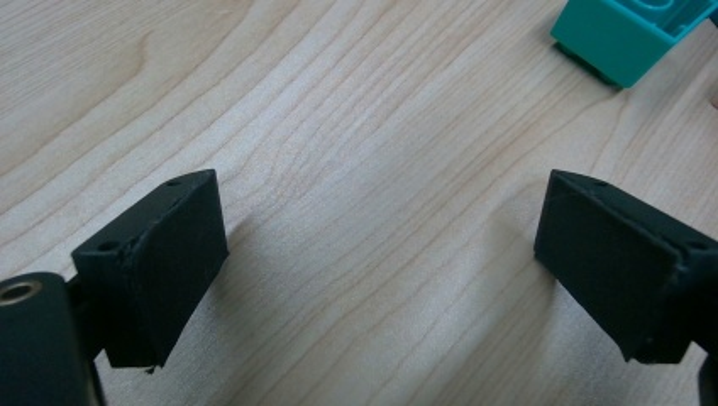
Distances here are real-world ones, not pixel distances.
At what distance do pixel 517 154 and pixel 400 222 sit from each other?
0.043m

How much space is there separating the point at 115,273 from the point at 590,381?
104 mm

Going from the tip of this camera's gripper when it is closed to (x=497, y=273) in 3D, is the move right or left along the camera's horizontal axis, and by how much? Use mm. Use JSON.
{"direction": "right", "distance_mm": 32}

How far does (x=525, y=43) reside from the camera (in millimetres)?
129

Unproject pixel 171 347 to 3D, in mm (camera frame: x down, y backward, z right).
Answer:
(26, -66, -34)

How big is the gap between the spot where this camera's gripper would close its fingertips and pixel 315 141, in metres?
0.023

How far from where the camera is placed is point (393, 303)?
0.311 feet

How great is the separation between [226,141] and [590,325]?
0.371 ft

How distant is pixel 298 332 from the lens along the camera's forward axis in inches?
3.60

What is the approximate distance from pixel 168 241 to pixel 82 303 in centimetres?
1.6

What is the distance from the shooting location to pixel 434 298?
0.095 meters

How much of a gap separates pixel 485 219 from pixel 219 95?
0.091 m

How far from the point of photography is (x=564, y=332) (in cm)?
9.3

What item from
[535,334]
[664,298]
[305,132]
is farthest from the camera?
[305,132]

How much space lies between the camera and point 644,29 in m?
0.101

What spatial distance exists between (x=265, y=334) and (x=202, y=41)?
0.100 meters

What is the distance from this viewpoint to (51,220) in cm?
10.1

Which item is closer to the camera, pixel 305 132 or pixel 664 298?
pixel 664 298

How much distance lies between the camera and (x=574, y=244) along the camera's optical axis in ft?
0.247

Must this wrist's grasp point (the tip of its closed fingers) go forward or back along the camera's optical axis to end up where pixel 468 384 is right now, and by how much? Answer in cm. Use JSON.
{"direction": "back", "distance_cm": 2.0}

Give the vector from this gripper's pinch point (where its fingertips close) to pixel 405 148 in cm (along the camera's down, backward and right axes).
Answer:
(-1.2, -0.4, 0.9)

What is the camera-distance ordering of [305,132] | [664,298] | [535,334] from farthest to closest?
[305,132] → [535,334] → [664,298]

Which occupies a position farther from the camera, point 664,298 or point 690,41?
point 690,41

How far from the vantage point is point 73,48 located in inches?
4.89

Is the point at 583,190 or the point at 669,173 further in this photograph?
the point at 669,173

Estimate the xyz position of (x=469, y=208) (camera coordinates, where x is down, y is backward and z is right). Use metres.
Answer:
(0.002, -0.105, 0.032)

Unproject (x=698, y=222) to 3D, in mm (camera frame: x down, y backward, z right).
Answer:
(5, -104, 97)
